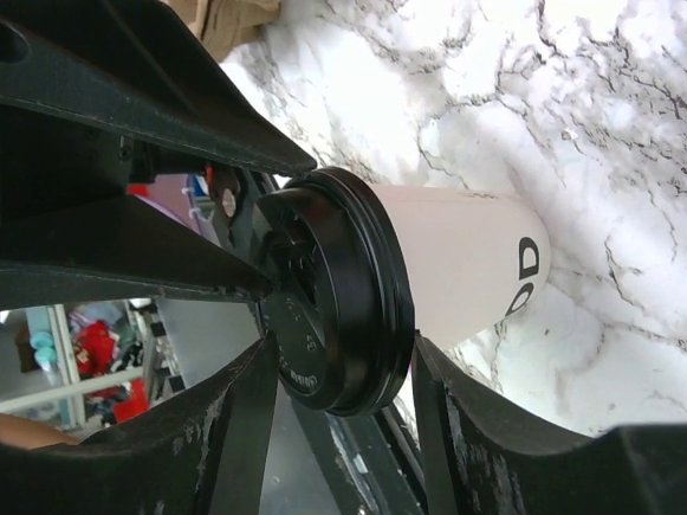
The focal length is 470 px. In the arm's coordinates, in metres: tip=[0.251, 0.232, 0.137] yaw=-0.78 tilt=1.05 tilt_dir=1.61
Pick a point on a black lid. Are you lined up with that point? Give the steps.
Black lid: at (339, 313)
Spot straight below the gripper: (444, 319)
Error right in the image ≈ 0.004 m
Error up in the image ≈ 0.013 m
Image right, in the arm's axes = (cos(yaw), sin(yaw)) = (cos(-0.78), sin(-0.78)) = (0.711, -0.703)
Image up, in the arm's axes = (-sin(yaw), cos(yaw)) = (0.703, 0.711)
Move = error right · image right + error up · image up = 0.004 · (0.711, -0.703) + 0.013 · (0.703, 0.711) = (0.012, 0.006) m
Target = tip + move = (0.251, 0.232) + (0.012, 0.006) = (0.263, 0.238) m
Length of the move = √(0.012² + 0.006²) = 0.013 m
Lined up (within 0.02 m)? 0.013 < 0.02, so yes
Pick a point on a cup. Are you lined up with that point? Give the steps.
Cup: at (475, 251)
Spot straight below the gripper: (444, 319)
Error right in the image ≈ 0.000 m
Error up in the image ≈ 0.024 m
Image right, in the arm's axes = (cos(yaw), sin(yaw)) = (cos(-0.78), sin(-0.78)) = (0.711, -0.703)
Image up, in the arm's axes = (-sin(yaw), cos(yaw)) = (0.703, 0.711)
Move = error right · image right + error up · image up = 0.000 · (0.711, -0.703) + 0.024 · (0.703, 0.711) = (0.017, 0.017) m
Target = tip + move = (0.251, 0.232) + (0.017, 0.017) = (0.268, 0.249) m
Length of the move = √(0.017² + 0.017²) = 0.024 m
Lined up (within 0.02 m)? 0.024 ≥ 0.02, so no
